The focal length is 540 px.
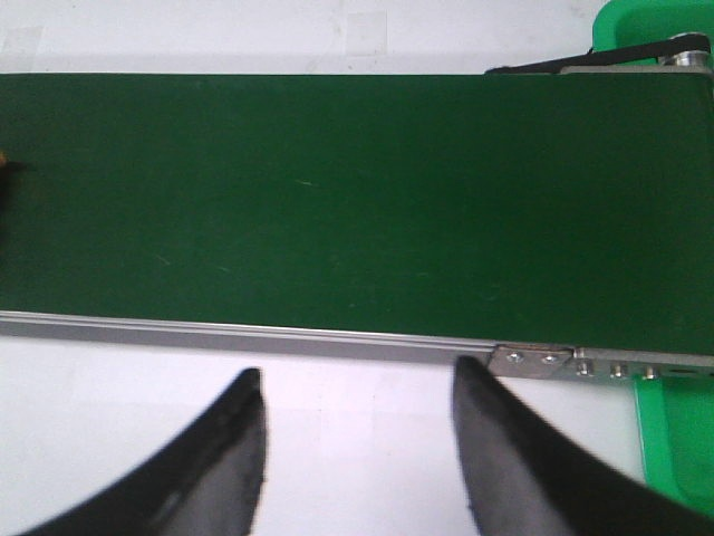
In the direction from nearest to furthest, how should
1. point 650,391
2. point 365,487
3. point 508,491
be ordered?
point 508,491, point 650,391, point 365,487

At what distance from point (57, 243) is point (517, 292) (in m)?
0.24

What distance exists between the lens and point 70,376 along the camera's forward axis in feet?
1.11

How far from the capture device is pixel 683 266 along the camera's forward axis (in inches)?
9.99

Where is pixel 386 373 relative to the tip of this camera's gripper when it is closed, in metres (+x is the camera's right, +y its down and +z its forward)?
(0.014, 0.036, 0.198)

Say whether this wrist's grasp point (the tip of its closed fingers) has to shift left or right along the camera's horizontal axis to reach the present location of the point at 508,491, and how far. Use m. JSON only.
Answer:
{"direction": "right", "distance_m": 0.023}

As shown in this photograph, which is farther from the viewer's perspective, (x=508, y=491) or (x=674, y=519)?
(x=508, y=491)

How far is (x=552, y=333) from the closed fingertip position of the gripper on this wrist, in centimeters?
15.7

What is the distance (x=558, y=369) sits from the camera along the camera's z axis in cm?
25.8

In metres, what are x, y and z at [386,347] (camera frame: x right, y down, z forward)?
(0.014, 0.049, 0.295)

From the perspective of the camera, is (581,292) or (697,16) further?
(697,16)

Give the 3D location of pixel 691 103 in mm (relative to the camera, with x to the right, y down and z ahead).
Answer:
(170, -79, 284)

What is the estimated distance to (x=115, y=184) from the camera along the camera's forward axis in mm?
300

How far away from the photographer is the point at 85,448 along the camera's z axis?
320 mm

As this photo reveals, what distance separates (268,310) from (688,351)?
19.0cm

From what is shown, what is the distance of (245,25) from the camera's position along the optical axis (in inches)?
16.44

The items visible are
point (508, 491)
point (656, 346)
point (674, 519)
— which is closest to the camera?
point (674, 519)

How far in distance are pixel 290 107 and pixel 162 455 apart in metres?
0.24

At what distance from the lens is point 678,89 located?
0.29m

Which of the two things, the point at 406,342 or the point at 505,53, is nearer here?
the point at 406,342

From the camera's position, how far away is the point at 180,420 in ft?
0.33

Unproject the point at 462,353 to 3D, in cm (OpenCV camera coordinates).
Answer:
(4.7, 4.6, 25.7)

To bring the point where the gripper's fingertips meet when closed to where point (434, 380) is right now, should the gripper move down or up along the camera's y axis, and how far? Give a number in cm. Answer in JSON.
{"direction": "down", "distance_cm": 3.9}

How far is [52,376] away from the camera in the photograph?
34.0 cm

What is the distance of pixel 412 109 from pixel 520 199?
77 millimetres

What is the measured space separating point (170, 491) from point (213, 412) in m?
0.02

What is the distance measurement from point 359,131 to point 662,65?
16.7 centimetres
